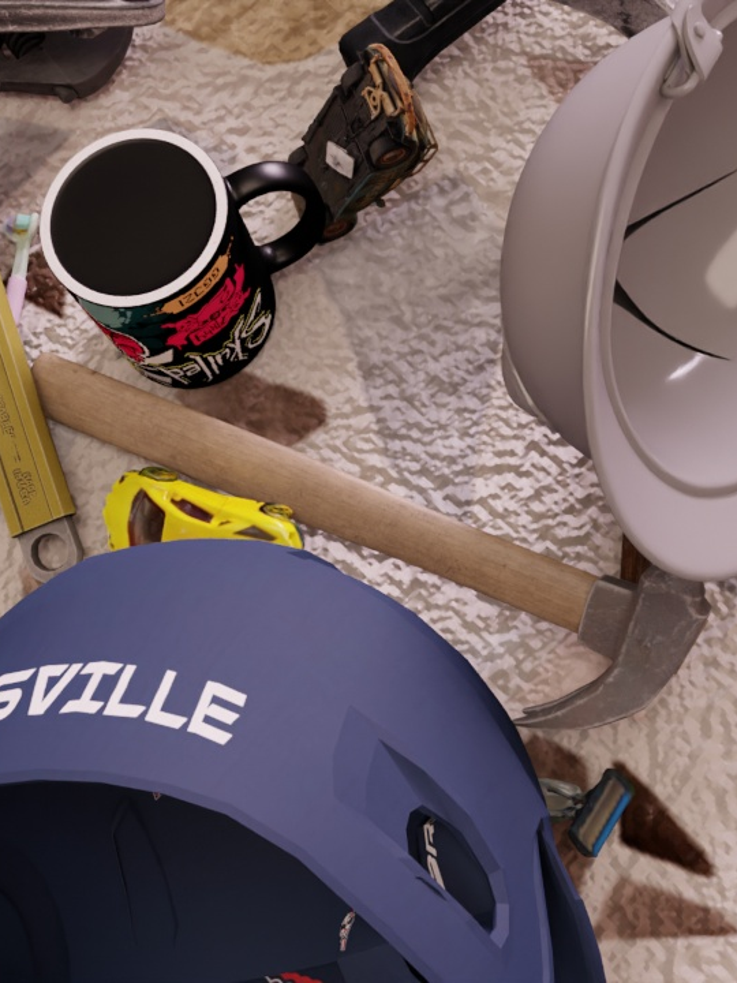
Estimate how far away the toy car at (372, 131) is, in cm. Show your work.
Opposite edges: (379, 43), (323, 242)
True span across the line of sight ≈ 9.5 cm
Span in the image = √((379 − 323)² + (242 − 43)²) = 207 px
Focal length ≈ 1250 px
Depth = focal length × true span / span in the image = 1250 × 9.5 / 207 = 57.4 cm
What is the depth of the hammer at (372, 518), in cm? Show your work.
Opposite edges: (42, 406), (698, 638)
True span across the line of sight ≈ 30.3 cm
Span in the image = √((698 − 42)² + (638 − 406)²) = 696 px
Depth = focal length × true span / span in the image = 1250 × 30.3 / 696 = 54.4 cm
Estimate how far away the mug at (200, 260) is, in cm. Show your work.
Opposite edges: (39, 229), (324, 229)
True span across the line of sight ≈ 12.8 cm
Span in the image = 324 − 39 = 285 px
Depth = focal length × true span / span in the image = 1250 × 12.8 / 285 = 56.1 cm
